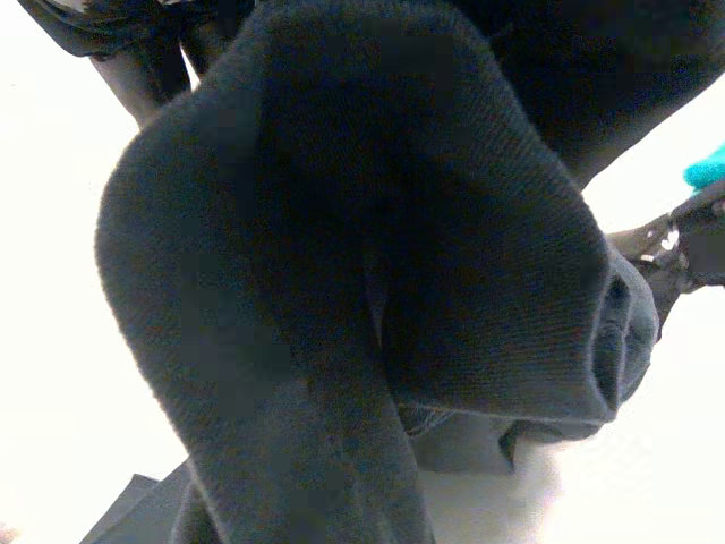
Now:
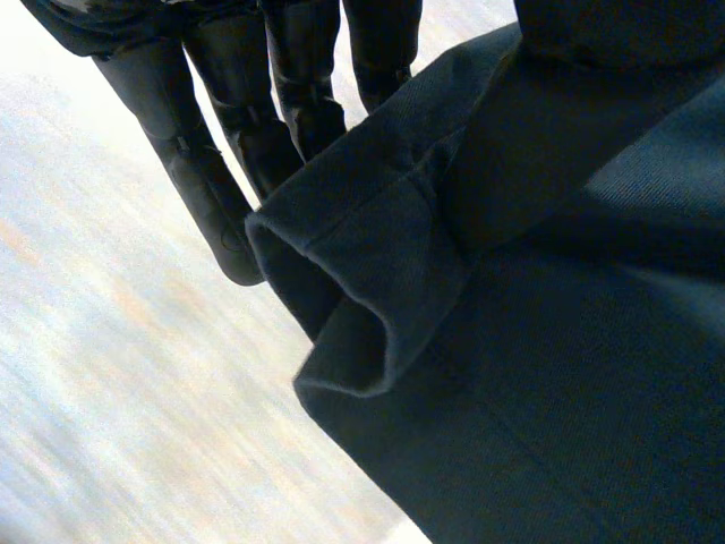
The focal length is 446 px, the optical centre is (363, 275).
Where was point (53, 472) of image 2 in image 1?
out of view
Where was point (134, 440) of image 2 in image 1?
out of view
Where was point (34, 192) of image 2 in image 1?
out of view
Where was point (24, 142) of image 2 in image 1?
out of view
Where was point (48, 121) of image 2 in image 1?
out of view
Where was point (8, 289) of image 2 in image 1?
out of view
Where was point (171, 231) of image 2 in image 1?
[73, 99]
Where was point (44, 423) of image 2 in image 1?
out of view
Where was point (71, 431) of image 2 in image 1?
out of view
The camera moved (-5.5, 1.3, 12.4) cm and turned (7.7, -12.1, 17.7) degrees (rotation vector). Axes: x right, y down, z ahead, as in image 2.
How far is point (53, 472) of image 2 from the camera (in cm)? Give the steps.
Same point in image 1: out of view, so can't triangulate
Depth by eye ≈ 50.0 cm
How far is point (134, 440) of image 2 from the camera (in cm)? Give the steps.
Same point in image 1: out of view, so can't triangulate
Depth by eye ≈ 51.6 cm
